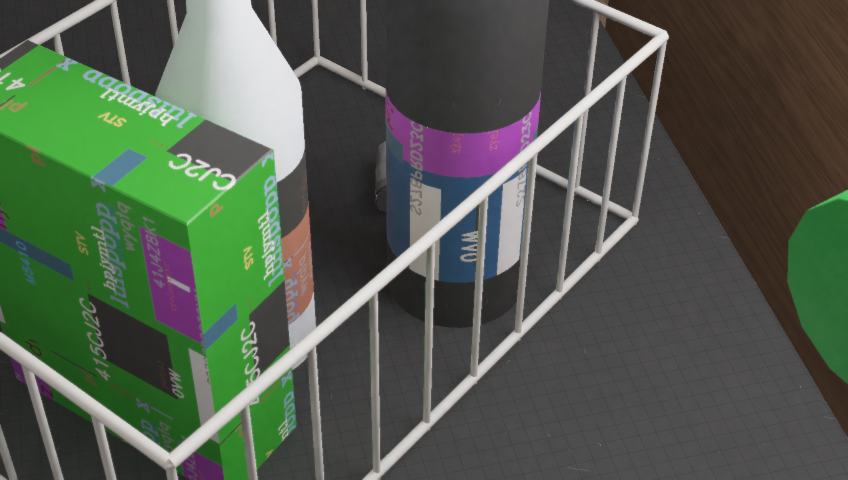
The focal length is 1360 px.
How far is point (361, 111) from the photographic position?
100.2cm

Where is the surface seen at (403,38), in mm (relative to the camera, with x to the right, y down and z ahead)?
(-11, -106, 716)

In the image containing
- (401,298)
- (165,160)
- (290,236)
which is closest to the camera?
(165,160)

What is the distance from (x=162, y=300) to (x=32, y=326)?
0.443ft

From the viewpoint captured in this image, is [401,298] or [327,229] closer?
[401,298]

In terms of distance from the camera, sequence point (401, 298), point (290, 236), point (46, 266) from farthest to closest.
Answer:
point (401, 298)
point (290, 236)
point (46, 266)

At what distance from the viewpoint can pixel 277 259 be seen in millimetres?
690

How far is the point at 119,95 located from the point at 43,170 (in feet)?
0.179

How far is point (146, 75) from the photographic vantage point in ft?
3.380

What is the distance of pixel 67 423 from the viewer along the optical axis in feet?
2.586

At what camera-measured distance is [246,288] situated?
0.674 m

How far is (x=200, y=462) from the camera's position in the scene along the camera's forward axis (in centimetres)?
73.9

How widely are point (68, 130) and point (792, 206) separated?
74.6 cm

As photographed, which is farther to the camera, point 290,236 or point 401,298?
point 401,298

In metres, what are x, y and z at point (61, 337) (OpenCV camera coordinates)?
(-0.198, 0.053, 0.744)

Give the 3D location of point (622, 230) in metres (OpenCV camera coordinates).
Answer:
(0.131, -0.006, 0.902)

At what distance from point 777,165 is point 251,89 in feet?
2.224

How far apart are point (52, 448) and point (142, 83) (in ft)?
1.377

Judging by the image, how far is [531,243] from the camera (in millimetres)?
902

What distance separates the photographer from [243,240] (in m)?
0.654

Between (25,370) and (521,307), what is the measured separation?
310 millimetres

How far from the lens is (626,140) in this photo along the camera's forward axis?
98.1 cm
